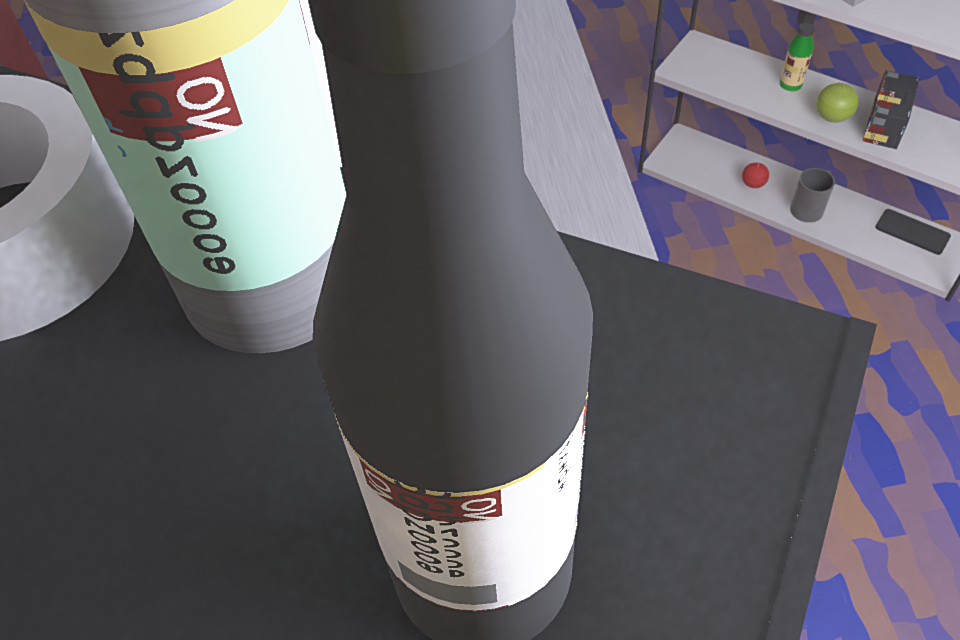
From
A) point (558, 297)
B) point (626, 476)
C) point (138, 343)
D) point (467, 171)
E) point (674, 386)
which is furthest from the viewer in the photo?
point (138, 343)

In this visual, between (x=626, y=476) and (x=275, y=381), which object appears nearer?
(x=626, y=476)

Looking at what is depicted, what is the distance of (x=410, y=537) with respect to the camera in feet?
0.731

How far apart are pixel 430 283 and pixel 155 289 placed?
26.0 cm

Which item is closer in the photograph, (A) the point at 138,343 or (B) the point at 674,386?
(B) the point at 674,386

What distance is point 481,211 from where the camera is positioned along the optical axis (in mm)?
150

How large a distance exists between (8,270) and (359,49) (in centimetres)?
27.8

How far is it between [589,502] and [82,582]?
0.175 metres

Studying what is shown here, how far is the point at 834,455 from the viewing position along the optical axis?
0.322 metres

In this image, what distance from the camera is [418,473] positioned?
0.625 feet

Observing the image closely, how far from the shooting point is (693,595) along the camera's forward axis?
0.970ft

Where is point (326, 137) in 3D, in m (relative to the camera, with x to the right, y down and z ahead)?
(-0.053, -0.064, 0.317)

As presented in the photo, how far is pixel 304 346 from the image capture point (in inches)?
14.27

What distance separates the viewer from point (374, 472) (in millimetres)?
202

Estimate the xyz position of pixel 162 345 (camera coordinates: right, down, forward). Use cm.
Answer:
(-12.8, 1.0, 36.6)

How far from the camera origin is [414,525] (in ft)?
0.704

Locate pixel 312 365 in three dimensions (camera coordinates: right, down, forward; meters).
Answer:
(-0.066, 0.018, 0.357)

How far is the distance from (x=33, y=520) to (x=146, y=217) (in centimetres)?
11.6

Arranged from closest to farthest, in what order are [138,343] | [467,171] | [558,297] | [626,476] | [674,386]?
[467,171], [558,297], [626,476], [674,386], [138,343]

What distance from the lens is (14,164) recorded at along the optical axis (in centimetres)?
41.7

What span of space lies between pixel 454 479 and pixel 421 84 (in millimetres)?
91

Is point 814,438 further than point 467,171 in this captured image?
Yes

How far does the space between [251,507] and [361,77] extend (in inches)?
8.94
